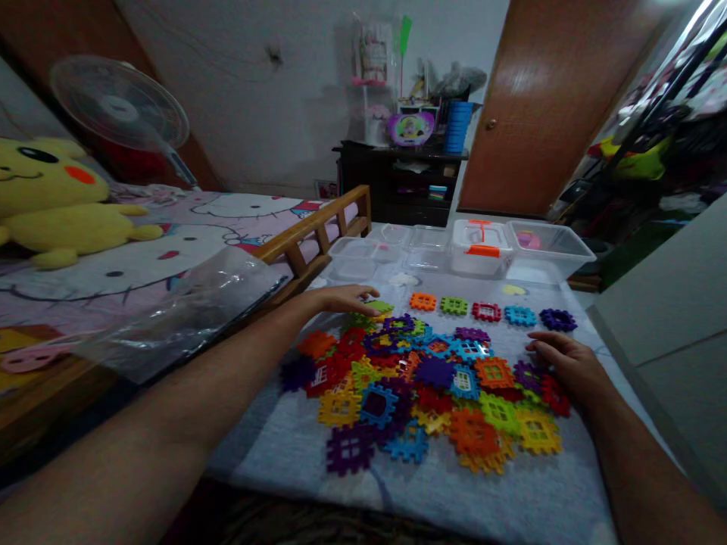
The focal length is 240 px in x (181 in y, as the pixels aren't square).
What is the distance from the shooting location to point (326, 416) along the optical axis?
1.062ft

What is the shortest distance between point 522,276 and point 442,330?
0.32 m

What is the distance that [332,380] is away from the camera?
344 millimetres

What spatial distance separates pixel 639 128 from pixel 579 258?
82.8cm

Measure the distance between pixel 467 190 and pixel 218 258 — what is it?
8.016 ft

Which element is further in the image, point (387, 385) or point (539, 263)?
point (539, 263)

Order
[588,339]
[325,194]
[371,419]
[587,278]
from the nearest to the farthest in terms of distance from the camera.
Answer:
1. [371,419]
2. [588,339]
3. [587,278]
4. [325,194]

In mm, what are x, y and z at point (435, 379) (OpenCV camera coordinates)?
(96, 187, 301)

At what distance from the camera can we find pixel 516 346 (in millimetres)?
382

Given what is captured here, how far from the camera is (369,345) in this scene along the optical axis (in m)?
0.38

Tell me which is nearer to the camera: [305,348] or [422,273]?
[305,348]

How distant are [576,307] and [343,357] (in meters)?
0.50

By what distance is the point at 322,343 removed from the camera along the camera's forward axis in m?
0.42

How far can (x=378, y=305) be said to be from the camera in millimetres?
473

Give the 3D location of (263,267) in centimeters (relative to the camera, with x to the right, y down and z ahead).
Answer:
(-20.1, -1.4, 53.1)

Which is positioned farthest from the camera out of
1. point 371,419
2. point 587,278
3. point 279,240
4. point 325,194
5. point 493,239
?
point 325,194

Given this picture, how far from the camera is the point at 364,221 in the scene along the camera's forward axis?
1.11 meters

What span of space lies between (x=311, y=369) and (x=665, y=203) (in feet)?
5.19

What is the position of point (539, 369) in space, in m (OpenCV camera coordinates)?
(0.274, 0.202, 0.328)

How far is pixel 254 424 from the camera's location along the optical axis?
33.6cm

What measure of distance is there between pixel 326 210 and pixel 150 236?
65.3cm

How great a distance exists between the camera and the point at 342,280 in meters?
0.58
